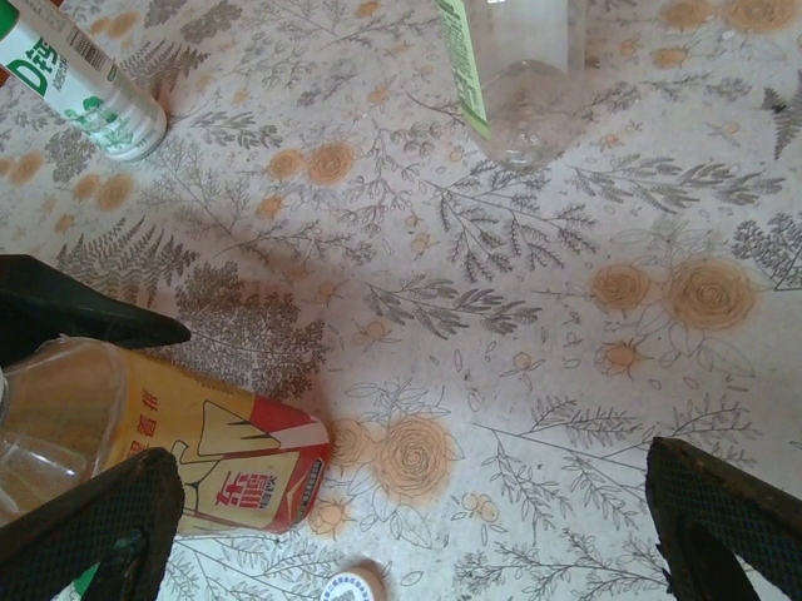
Operator: If the camera image were accidentally flipped horizontally twice, which side of the gripper would the printed code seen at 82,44 be on, left or right?
Robot: left
Operator: Assuming x increases rightward, does the white bottle seen at 45,50 have a smaller x-coordinate than the image's centre pixel?
Robot: yes
